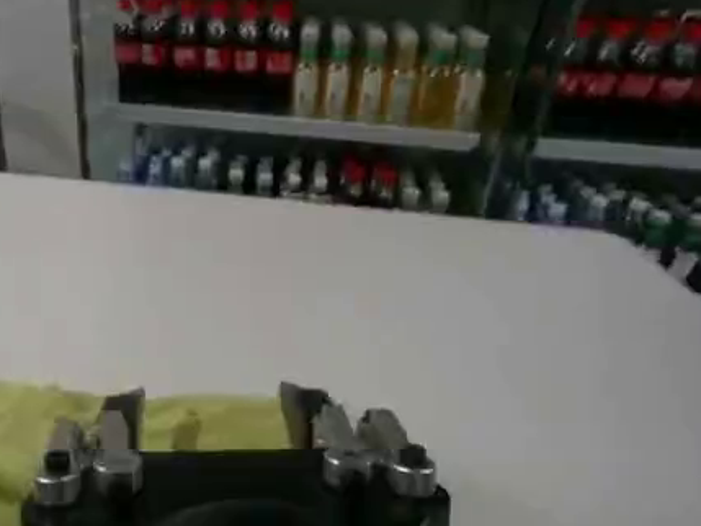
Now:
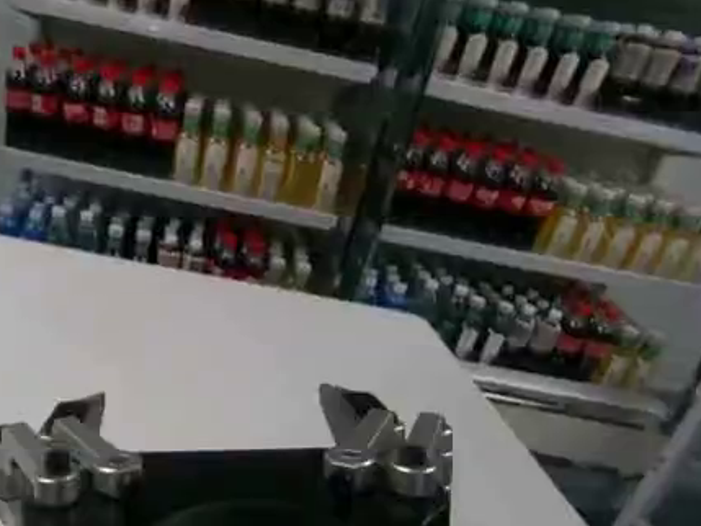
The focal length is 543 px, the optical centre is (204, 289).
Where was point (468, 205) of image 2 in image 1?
[648, 102]
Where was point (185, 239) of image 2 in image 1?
[309, 178]
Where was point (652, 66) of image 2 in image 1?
out of view
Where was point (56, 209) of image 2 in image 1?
[174, 161]
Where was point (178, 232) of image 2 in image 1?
[301, 171]
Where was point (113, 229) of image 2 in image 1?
[233, 175]
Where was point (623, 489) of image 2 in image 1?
out of view
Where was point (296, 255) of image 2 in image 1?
[431, 184]
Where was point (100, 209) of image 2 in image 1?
[218, 156]
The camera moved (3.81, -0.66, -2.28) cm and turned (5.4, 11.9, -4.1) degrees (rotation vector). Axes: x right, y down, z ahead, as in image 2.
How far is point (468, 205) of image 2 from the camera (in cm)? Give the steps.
Same point in image 1: (648, 102)
Lens distortion: too large to triangulate
Depth by eye ≈ 137.8 cm
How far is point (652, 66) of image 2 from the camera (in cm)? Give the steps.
Same point in image 1: out of view, so can't triangulate
Depth by eye ≈ 125.3 cm
